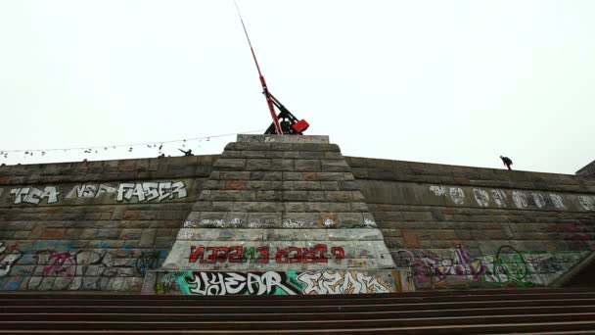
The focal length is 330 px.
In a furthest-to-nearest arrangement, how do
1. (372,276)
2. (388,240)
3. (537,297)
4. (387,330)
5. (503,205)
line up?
1. (503,205)
2. (388,240)
3. (372,276)
4. (537,297)
5. (387,330)

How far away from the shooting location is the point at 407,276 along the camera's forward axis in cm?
773

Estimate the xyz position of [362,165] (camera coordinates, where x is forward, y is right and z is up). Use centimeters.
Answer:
(1225, 243, 9)

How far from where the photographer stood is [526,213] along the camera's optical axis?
12.9m

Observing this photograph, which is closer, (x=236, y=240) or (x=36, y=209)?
(x=236, y=240)

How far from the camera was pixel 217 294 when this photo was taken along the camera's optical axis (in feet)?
24.1

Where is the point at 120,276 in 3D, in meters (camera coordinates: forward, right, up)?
(9.26, -4.98, -3.08)

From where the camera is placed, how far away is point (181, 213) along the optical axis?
35.3 ft

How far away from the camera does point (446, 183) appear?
12742 millimetres

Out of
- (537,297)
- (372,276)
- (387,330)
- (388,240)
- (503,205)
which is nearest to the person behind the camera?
(387,330)

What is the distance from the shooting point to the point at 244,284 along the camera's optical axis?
748 cm

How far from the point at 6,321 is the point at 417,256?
975 centimetres

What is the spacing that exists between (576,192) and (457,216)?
22.7ft

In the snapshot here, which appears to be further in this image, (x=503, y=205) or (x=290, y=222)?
(x=503, y=205)

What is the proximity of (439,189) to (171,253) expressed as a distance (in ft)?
31.8

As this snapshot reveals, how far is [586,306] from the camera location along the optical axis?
5102 millimetres

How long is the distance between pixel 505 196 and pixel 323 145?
7866 millimetres

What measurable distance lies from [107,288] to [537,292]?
405 inches

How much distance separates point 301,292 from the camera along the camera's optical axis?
7508 mm

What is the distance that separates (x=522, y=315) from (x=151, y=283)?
701 centimetres

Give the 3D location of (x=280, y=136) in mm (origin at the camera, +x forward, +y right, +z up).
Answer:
(11711, -611, 1099)

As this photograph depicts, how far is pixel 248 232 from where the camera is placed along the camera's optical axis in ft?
28.4

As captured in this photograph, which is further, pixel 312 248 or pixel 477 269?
pixel 477 269
